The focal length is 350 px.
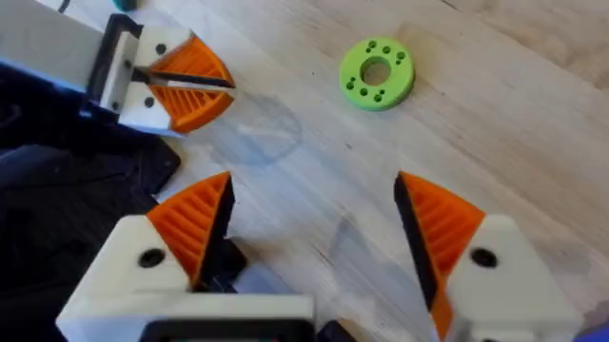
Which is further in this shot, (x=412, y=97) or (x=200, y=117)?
(x=412, y=97)

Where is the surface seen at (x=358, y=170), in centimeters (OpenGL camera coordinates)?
(6.1, -0.6, -43.2)

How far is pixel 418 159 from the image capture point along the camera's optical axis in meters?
0.412

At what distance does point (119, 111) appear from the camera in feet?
1.027

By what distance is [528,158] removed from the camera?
1.240ft

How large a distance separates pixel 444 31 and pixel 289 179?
265mm

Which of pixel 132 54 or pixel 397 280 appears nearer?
pixel 132 54

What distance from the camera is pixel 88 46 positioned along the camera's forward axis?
0.307 m

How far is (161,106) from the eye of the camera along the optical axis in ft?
1.005

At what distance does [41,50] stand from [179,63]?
0.345ft

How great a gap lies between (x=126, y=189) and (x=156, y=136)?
33.73 inches

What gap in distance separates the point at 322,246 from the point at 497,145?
0.234 m

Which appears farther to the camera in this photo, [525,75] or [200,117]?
[525,75]

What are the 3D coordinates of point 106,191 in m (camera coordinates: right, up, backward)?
(-0.747, -0.094, -1.282)

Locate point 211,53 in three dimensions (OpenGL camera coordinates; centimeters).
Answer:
(-8.6, 10.0, -30.8)

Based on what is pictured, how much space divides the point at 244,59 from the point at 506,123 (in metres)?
0.351

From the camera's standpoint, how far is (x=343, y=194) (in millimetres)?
433

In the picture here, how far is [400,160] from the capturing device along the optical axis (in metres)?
0.418

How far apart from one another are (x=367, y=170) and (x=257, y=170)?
5.86 inches

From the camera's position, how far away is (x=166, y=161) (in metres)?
0.506

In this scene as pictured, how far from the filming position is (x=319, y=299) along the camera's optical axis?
42.4 centimetres
